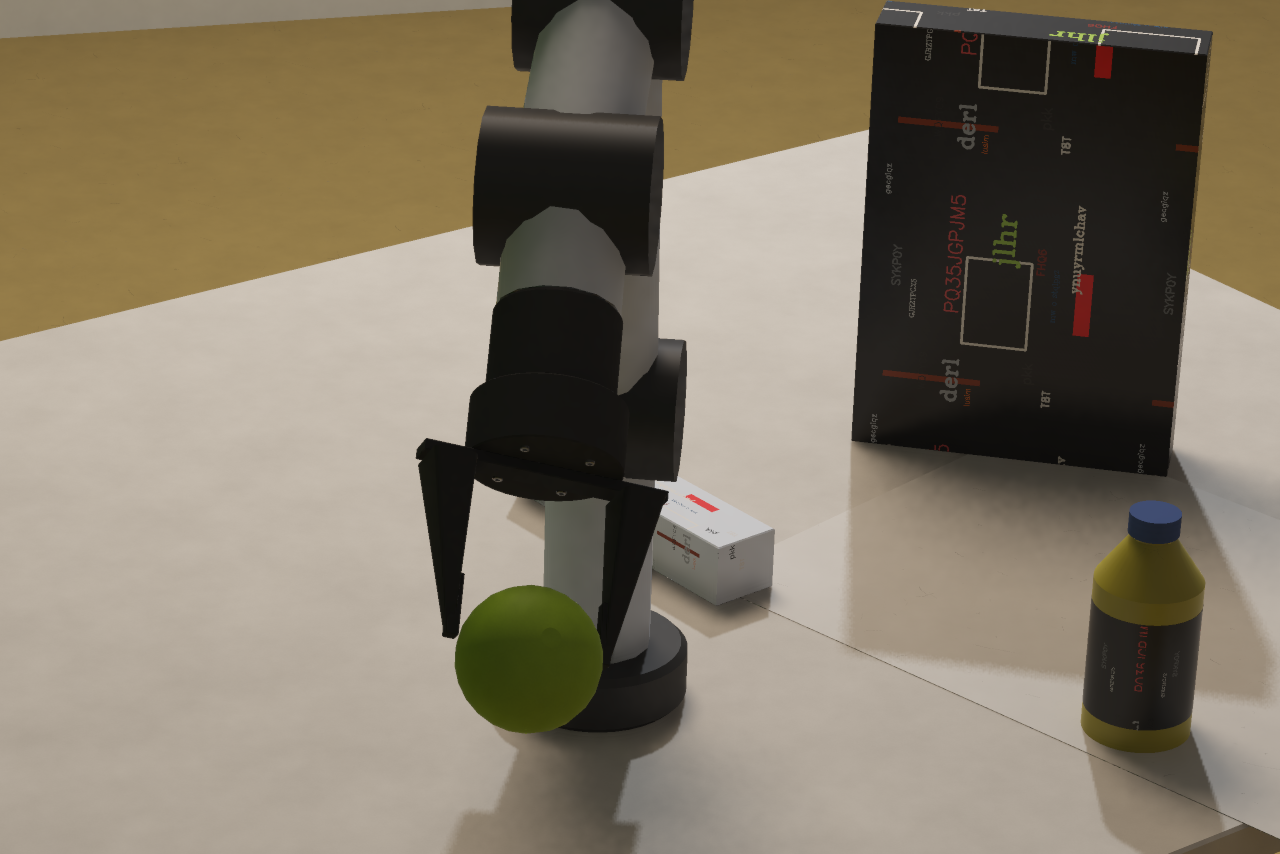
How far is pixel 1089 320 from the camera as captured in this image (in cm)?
253.6

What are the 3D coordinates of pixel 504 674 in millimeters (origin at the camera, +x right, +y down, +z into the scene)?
(-64, 118, 1834)

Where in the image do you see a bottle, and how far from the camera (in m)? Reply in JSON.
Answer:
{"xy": [1143, 637], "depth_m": 2.200}

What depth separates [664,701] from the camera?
224.4 centimetres

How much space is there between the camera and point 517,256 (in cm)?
193.7

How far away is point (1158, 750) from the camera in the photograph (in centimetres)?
223.2

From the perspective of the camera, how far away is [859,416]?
2.599 metres

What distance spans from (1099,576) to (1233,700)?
0.142 metres

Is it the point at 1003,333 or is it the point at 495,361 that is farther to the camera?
the point at 1003,333

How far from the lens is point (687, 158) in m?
5.073

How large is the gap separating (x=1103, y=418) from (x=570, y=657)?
80.8 centimetres

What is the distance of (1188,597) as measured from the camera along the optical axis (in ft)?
7.208

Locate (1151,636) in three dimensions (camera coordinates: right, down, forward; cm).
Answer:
(29.2, 12.0, 219.9)

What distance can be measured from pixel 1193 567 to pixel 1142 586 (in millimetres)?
37

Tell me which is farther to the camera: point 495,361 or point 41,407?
point 41,407

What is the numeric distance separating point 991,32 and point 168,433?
612 millimetres

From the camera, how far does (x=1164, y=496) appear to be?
254.4cm

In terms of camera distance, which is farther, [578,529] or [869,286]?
[869,286]
